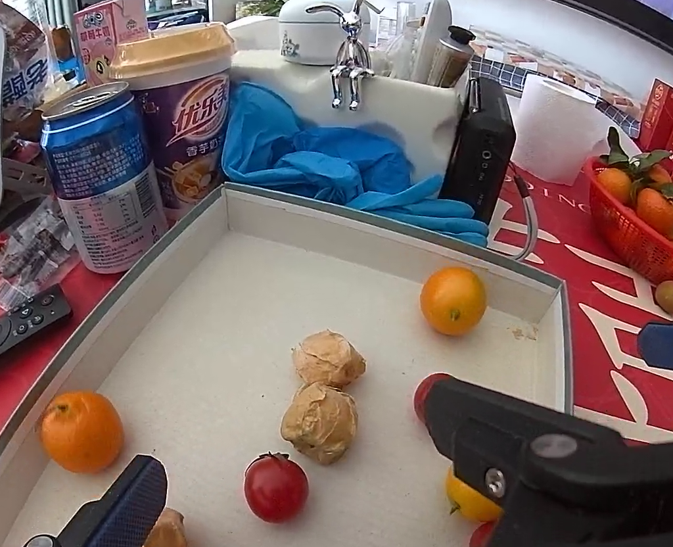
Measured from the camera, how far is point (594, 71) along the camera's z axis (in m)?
1.382

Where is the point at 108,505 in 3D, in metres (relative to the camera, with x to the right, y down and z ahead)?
(-0.051, 0.048, 0.067)

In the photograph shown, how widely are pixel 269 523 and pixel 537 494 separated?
11.7 cm

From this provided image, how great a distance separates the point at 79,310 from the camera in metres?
0.209

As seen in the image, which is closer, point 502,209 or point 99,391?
point 99,391

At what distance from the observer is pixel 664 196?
247 millimetres

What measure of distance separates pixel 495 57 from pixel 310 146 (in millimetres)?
1360

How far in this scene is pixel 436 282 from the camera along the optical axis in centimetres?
19.5

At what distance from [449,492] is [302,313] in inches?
4.59

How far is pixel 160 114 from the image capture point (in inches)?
8.56

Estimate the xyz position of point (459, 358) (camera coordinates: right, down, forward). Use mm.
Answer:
(62, 41, 193)

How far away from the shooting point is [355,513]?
134mm

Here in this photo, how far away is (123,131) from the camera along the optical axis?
7.42 inches

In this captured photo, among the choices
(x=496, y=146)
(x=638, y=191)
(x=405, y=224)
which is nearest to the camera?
(x=405, y=224)

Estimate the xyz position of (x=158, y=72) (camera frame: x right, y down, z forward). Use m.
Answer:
(-0.100, -0.120, 0.198)

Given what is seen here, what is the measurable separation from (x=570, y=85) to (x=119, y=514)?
1660mm

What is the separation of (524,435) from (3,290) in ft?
0.954

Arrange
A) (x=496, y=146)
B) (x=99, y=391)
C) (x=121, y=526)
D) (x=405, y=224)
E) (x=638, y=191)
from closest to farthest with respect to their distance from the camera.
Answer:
(x=121, y=526) < (x=99, y=391) < (x=405, y=224) < (x=496, y=146) < (x=638, y=191)

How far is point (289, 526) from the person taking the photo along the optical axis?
5.06 inches

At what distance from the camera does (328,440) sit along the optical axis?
0.136 m

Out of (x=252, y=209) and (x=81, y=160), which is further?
(x=252, y=209)

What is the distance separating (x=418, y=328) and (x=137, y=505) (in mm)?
162

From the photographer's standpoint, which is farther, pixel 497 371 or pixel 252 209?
pixel 252 209
